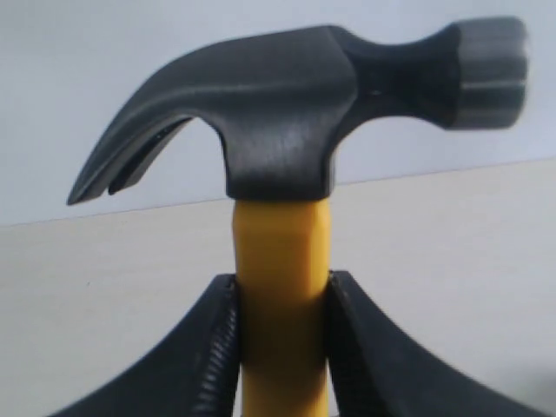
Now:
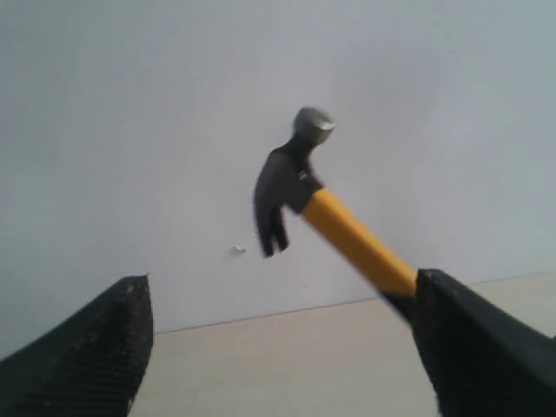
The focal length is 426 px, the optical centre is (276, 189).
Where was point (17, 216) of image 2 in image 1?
out of view
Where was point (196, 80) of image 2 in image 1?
out of view
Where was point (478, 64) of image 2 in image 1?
out of view
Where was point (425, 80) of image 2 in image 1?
out of view
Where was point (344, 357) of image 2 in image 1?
[375, 236]
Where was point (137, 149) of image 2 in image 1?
out of view
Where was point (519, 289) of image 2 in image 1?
out of view
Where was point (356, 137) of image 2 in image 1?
out of view
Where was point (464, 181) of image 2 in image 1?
[552, 21]
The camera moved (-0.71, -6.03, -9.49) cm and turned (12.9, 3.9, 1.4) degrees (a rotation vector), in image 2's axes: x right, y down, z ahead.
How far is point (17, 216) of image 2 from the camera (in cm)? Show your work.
In image 1: out of view, so can't triangulate
Depth by eye ≈ 50.7 cm
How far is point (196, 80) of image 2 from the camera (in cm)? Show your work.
In image 1: out of view, so can't triangulate
Depth by eye ≈ 46.7 cm
